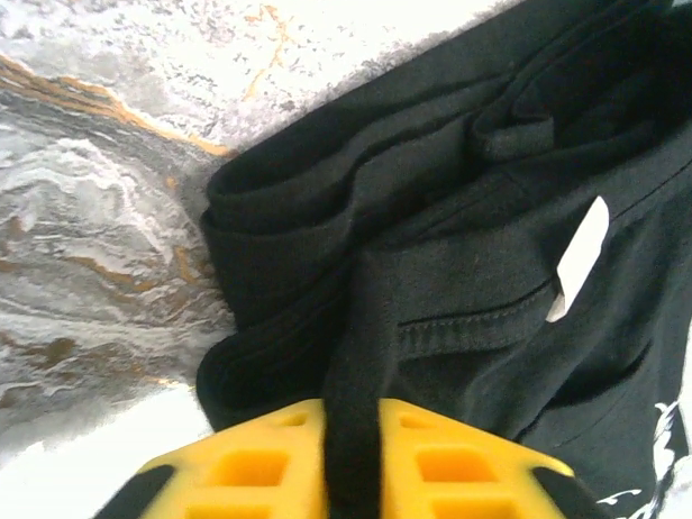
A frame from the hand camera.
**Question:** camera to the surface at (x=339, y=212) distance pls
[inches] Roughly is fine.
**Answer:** 4 in, roughly.

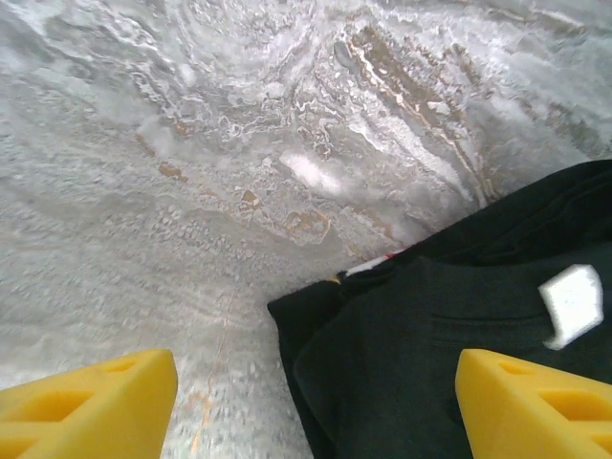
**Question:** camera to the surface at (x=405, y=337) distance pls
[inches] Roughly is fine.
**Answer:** 5 in, roughly.

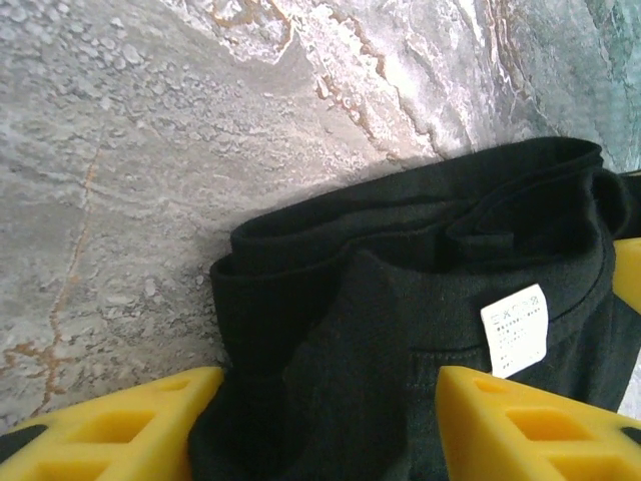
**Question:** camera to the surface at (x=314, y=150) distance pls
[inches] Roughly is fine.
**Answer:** 4 in, roughly.

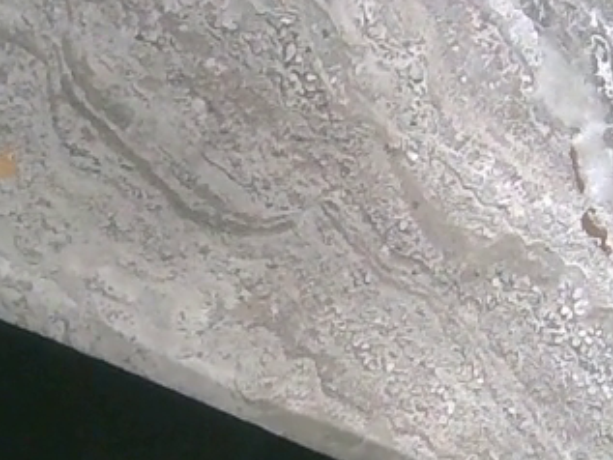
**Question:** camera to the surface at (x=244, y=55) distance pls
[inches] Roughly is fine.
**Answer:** 6 in, roughly.

